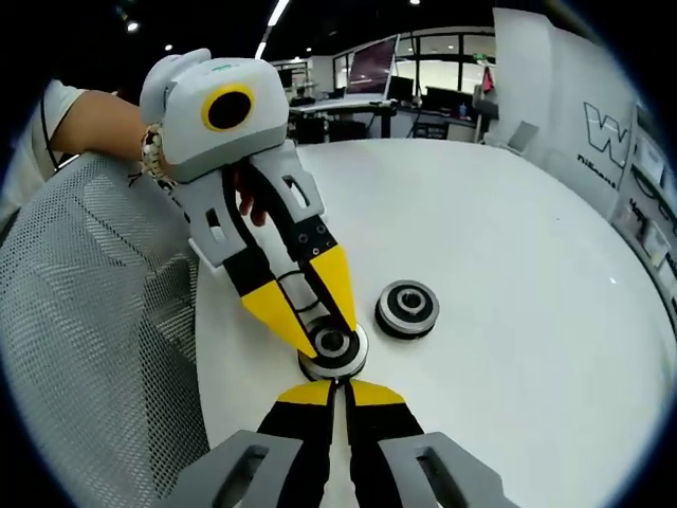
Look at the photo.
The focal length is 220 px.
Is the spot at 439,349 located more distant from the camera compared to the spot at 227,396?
yes
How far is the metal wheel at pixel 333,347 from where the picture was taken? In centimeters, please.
roughly 12.8 centimeters
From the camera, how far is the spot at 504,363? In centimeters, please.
roughly 12.2 centimeters
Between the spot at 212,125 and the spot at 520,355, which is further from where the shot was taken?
the spot at 520,355
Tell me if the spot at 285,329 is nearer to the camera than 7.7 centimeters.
no
